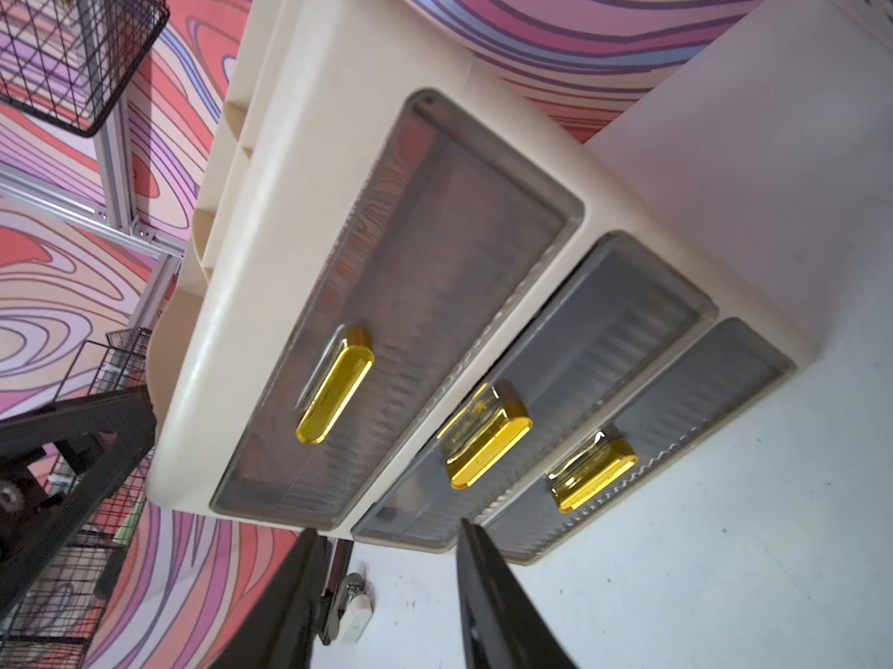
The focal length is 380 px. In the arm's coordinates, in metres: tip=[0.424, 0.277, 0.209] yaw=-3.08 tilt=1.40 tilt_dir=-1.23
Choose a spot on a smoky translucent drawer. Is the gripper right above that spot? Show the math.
Smoky translucent drawer: pixel (463, 220)
Where the gripper would land: (775, 636)
Error right in the picture: about 0.048 m, ignoring height (the point only appears left of the landing spot because of the viewpoint)
Error up in the picture: about 0.072 m
Picture right, in the arm's axes = (cos(yaw), sin(yaw)) = (cos(-3.08), sin(-3.08)) = (-0.998, -0.062)
Picture up, in the arm's axes = (-sin(yaw), cos(yaw)) = (0.062, -0.998)
Move = error right * picture right + error up * picture up = 0.048 * (-0.998, -0.062) + 0.072 * (0.062, -0.998) = (-0.043, -0.075) m
Target = tip + move = (0.424, 0.277) + (-0.043, -0.075) = (0.381, 0.202) m
Length of the move = sqrt((-0.043)^2 + (-0.075)^2) = 0.086 m
Lined up (within 0.02 m)? 0.086 >= 0.02, so no
